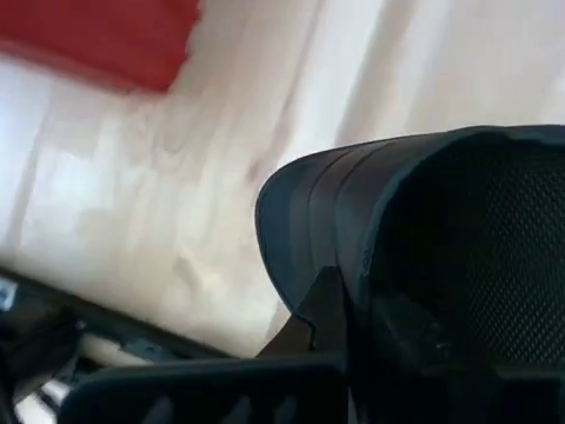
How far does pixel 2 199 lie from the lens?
354mm

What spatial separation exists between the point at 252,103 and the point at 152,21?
85mm

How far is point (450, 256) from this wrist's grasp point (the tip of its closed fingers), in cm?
6.2

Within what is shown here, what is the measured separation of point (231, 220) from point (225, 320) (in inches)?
3.44

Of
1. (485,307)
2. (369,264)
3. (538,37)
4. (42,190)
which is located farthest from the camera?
(42,190)

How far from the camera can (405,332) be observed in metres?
0.066

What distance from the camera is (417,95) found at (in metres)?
0.278

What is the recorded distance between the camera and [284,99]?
29.7 centimetres

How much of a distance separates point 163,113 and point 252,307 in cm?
17.5

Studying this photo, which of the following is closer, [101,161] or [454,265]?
[454,265]

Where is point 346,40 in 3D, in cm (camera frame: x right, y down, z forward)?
(4.8, -12.8, 28.2)

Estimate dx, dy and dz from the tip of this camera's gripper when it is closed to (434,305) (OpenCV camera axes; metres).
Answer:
(0.042, 0.018, 0.042)

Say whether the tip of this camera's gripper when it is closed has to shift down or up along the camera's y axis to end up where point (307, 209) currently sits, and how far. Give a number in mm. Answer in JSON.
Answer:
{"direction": "up", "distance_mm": 21}

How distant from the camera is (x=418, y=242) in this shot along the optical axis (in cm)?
14.9

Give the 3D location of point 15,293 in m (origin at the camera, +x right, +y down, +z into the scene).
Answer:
(-0.193, 0.060, 0.293)

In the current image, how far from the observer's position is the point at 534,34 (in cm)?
25.7

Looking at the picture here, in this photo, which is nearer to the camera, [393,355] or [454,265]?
[393,355]

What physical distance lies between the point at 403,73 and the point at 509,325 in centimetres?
20.1

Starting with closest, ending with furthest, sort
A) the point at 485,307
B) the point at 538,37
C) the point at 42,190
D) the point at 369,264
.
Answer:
1. the point at 369,264
2. the point at 485,307
3. the point at 538,37
4. the point at 42,190

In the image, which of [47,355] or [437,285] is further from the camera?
[47,355]

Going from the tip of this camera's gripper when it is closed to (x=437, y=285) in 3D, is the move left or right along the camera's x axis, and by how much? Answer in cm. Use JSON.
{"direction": "right", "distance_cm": 4.3}

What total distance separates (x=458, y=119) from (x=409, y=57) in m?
0.059

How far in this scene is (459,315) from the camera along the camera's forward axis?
14.8cm

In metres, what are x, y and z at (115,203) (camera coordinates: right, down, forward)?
(-0.139, -0.007, 0.335)

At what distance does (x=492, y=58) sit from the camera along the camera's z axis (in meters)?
0.264

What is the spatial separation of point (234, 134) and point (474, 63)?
18.9 cm

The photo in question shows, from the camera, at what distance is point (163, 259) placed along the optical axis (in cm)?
33.4
